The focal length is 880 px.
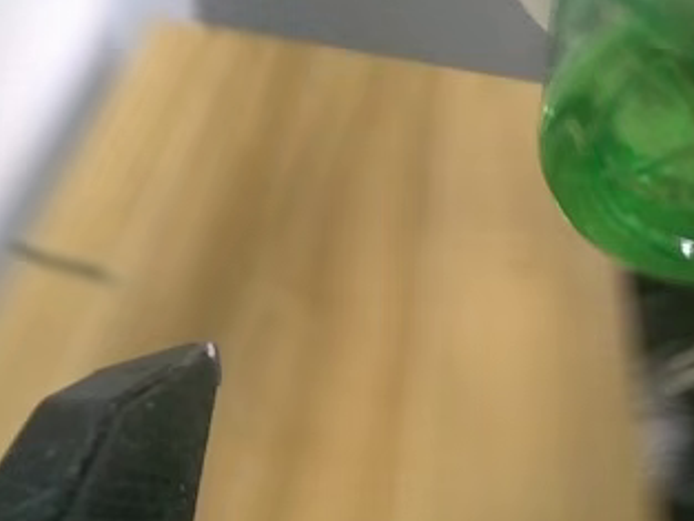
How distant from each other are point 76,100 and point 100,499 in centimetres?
45.9

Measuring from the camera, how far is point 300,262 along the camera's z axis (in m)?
0.443

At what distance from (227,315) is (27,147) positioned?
13.1 cm

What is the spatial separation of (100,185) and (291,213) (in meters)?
0.097

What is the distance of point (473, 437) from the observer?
380 millimetres

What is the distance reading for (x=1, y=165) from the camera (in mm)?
419

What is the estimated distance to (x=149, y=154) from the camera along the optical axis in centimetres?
48.9

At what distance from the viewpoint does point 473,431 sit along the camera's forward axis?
384mm

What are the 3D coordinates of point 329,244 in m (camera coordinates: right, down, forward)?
(-0.009, -0.007, 0.456)

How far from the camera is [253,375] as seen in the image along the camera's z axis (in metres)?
0.388

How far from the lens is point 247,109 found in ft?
1.746

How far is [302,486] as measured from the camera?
0.354 meters

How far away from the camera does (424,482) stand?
1.185 ft

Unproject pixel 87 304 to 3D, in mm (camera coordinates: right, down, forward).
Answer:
(-115, 20, 404)

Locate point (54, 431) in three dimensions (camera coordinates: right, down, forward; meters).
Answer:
(-0.024, 0.014, 0.076)
